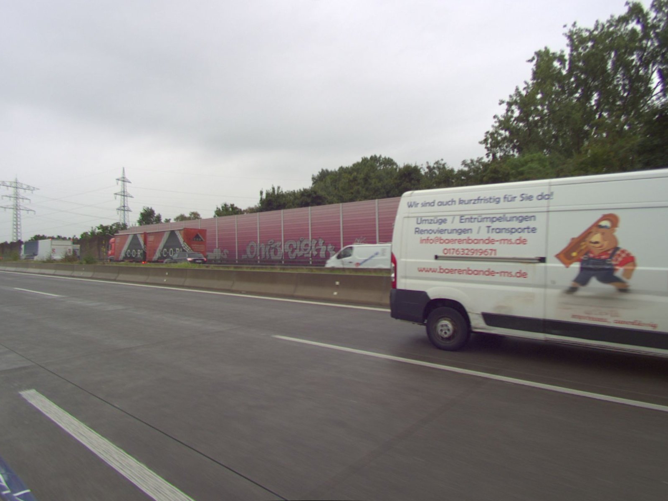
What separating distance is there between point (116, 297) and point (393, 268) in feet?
39.8

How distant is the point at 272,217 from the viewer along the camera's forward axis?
4486cm

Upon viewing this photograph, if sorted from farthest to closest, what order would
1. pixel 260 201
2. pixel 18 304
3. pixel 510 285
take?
pixel 260 201, pixel 18 304, pixel 510 285

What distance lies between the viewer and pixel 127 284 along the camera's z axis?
67.5ft

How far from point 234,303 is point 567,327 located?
9.48 metres

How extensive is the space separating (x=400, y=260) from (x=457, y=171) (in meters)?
31.5

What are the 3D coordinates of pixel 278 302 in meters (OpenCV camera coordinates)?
(-1.72, 1.55, 12.80)

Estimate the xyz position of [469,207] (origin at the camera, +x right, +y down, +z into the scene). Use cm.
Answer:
(198, -61, 622)

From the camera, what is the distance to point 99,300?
13.8 m

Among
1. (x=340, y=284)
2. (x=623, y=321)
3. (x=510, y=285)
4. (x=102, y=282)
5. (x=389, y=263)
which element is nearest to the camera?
(x=623, y=321)

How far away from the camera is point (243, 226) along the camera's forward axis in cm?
4818

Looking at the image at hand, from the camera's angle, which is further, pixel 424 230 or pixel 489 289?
pixel 424 230

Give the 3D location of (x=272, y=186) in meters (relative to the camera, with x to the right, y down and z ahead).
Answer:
(-7.90, -7.95, 53.19)

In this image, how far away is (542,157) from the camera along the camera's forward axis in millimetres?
33664

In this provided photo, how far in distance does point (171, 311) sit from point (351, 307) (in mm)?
5668

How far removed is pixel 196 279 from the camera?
18039 millimetres

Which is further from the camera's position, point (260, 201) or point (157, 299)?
point (260, 201)

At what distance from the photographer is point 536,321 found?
18.2ft

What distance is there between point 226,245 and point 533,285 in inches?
1866

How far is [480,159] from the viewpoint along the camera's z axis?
3580 cm

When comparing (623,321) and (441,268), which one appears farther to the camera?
(441,268)

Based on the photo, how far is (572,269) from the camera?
17.3 ft

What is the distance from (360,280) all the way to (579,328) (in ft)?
10.9
